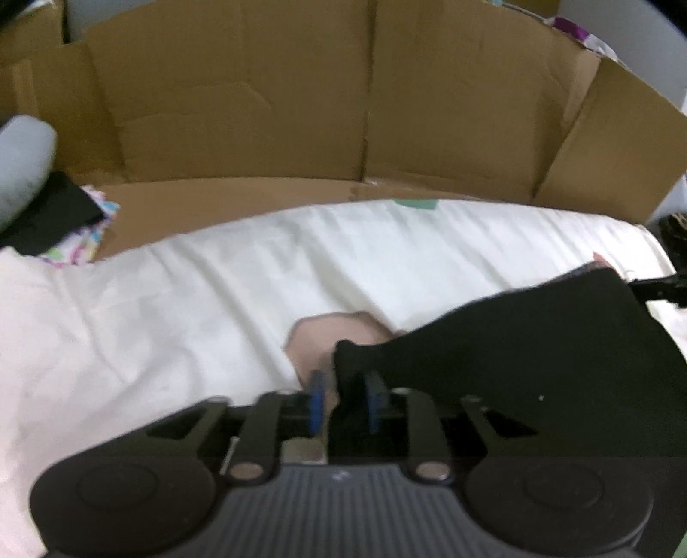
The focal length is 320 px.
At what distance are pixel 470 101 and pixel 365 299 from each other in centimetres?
22.8

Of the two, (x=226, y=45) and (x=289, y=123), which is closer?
(x=226, y=45)

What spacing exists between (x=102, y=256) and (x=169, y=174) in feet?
0.443

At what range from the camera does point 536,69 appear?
0.649 feet

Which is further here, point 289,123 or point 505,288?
point 289,123

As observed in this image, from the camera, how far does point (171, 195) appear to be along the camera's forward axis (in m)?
0.302

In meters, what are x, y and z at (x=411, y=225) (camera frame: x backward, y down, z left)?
(-0.265, -0.068, -0.058)

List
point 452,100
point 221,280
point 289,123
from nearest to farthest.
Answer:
point 221,280 < point 452,100 < point 289,123

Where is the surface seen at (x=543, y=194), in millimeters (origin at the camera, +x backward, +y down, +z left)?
(-312, -132, -241)

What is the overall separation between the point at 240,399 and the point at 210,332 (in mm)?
48

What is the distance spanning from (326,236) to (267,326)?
0.284 feet

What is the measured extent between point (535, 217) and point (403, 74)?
19.7 cm

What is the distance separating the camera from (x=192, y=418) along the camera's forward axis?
8.1 centimetres

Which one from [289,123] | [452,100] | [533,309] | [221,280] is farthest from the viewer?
[289,123]

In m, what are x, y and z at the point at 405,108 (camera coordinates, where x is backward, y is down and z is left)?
(-0.270, -0.195, -0.061)

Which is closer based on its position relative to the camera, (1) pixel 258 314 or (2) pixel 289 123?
(1) pixel 258 314

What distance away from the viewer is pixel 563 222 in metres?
0.280

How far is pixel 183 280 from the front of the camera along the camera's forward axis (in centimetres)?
20.1

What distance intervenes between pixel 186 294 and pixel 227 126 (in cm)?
20.2

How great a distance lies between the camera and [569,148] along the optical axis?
247 millimetres

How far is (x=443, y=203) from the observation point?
0.283 metres

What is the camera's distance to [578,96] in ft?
0.651

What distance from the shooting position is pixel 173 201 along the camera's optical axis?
0.295 m
